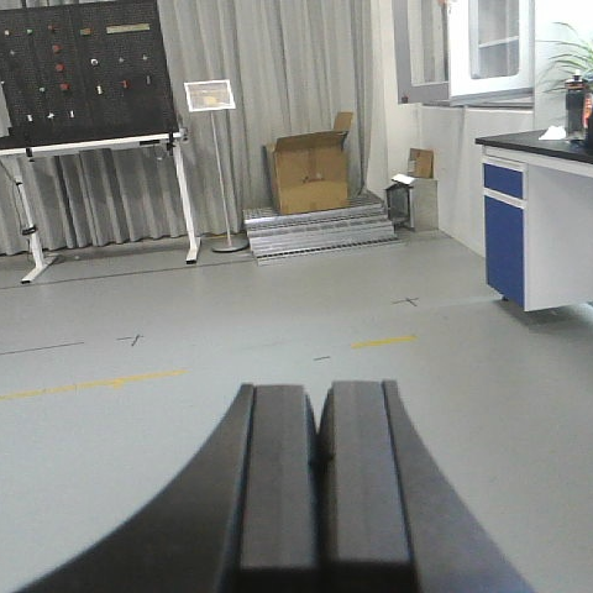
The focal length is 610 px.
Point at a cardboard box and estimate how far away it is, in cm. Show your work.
Position in the image: (308, 163)
Opposite edges: (270, 168), (346, 159)
Apparent size = √((346 − 270)² + (168 − 159)²) = 77 px
Physical size ≈ 52.7 cm
Depth = focal length × physical size / apparent size = 610 × 52.7 / 77 = 417.5 cm
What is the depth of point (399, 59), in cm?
352.8
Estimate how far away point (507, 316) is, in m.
2.68
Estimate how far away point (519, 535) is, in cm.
142.0
